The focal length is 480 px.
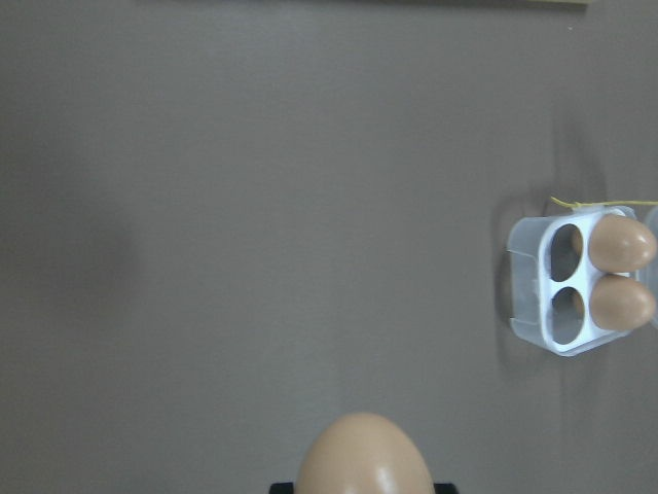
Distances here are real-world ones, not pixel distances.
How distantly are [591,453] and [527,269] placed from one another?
0.209 meters

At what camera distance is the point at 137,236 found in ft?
0.814

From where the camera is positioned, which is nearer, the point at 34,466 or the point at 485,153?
the point at 34,466

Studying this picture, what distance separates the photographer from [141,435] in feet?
0.847

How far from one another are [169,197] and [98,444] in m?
0.134

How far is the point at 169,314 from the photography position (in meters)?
0.258

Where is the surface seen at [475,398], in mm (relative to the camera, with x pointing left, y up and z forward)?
(-110, -112, 359)

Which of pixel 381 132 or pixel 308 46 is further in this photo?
pixel 381 132

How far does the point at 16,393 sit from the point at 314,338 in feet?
0.516

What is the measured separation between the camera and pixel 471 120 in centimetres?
33.3

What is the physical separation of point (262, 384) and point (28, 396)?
0.393 feet

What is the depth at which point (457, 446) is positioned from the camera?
356 millimetres

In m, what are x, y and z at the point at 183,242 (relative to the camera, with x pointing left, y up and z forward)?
(0.079, 0.004, 0.258)

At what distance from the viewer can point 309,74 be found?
27.9cm

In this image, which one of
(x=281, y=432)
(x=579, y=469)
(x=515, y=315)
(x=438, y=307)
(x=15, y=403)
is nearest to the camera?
(x=15, y=403)

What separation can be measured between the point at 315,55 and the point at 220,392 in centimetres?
20.3

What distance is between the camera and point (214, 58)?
0.839ft

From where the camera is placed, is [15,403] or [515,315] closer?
[15,403]

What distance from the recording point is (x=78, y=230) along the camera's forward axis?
23.6 cm

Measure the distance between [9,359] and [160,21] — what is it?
0.599 feet

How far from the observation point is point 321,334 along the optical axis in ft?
0.980

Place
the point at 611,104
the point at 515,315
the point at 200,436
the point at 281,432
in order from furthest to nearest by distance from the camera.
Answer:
1. the point at 611,104
2. the point at 515,315
3. the point at 281,432
4. the point at 200,436

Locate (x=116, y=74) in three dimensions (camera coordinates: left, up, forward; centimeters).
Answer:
(10.5, 8.7, 23.7)
